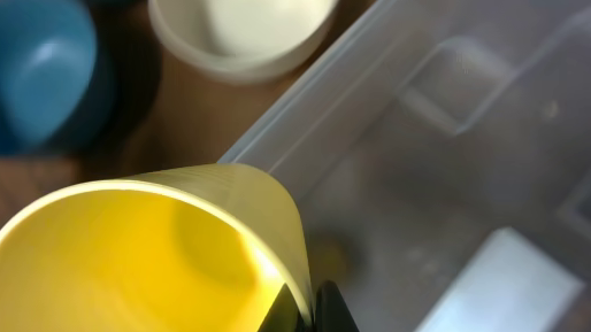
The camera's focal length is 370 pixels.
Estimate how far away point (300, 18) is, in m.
0.372
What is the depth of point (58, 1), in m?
0.348
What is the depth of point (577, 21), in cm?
34.9
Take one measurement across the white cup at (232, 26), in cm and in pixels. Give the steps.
Real size ≈ 15.3 cm
Endpoints: (153, 26), (329, 26)
Apparent size = 329 − 153 = 176 px
